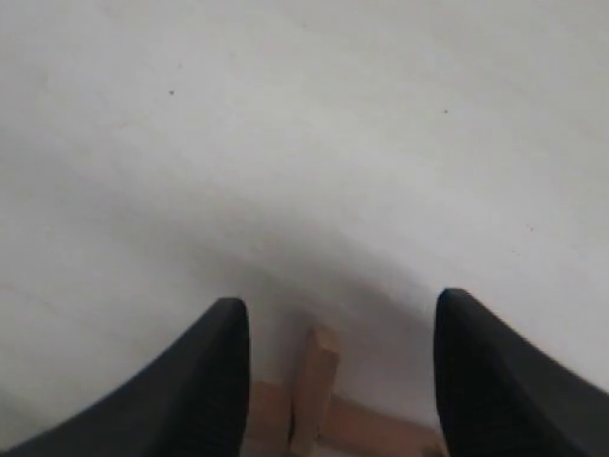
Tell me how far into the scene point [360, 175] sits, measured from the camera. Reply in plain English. Point [360, 175] lies at roughly 16.1 cm from the camera.
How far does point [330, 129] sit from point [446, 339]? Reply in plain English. The estimated distance from point [330, 129] to point [446, 339] is 7.4 cm.
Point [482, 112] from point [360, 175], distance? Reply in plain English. The distance of point [482, 112] from point [360, 175] is about 3.9 cm.
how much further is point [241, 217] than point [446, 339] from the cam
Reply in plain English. Compared with point [446, 339], point [241, 217] is farther from the lens by 5.1 cm.
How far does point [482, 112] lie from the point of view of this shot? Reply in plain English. The range from the camera to point [482, 112] is 16.3 cm.
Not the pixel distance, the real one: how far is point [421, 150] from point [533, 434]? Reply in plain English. A straight line from point [421, 150] to point [533, 434] would be 10.4 cm long.
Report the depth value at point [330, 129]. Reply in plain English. Seen from the camera, point [330, 129] lies at a depth of 16.1 cm.
